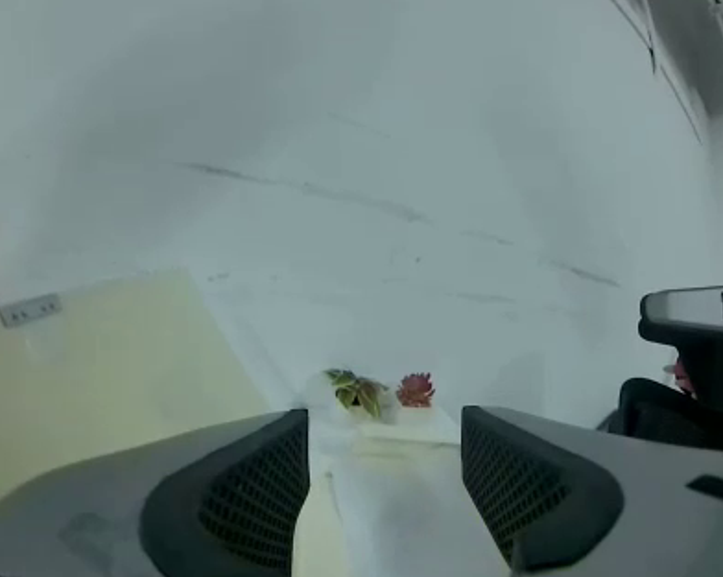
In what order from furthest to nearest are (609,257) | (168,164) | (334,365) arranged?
(609,257) > (334,365) > (168,164)

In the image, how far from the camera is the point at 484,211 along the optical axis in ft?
1.42

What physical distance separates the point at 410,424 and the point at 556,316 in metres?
0.42

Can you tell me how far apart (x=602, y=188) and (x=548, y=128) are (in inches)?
9.79

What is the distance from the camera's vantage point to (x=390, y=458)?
29.0 centimetres

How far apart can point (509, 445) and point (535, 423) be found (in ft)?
0.04

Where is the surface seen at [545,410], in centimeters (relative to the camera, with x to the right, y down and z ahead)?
(44.8, 30.9, 57.9)

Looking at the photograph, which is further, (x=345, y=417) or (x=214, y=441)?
(x=345, y=417)

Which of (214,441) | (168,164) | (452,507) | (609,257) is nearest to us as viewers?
(214,441)

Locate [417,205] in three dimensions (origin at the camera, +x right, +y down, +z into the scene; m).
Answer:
(0.083, -0.123, 0.395)

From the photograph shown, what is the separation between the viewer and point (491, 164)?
42.1 centimetres

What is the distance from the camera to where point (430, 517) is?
22.3 cm

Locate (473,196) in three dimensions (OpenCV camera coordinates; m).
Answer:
(0.182, -0.152, 0.420)

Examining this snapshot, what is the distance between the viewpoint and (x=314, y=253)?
0.36 metres

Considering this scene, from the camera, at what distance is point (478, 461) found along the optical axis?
0.08 meters

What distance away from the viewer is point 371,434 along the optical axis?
11.00 inches

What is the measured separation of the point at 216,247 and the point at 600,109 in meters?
0.91

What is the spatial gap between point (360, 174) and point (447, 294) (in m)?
0.23

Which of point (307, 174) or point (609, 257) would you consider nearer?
point (307, 174)

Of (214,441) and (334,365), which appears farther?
(334,365)

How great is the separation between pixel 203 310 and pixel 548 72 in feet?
2.57

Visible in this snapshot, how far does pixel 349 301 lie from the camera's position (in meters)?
0.39

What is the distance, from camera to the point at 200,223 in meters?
0.31
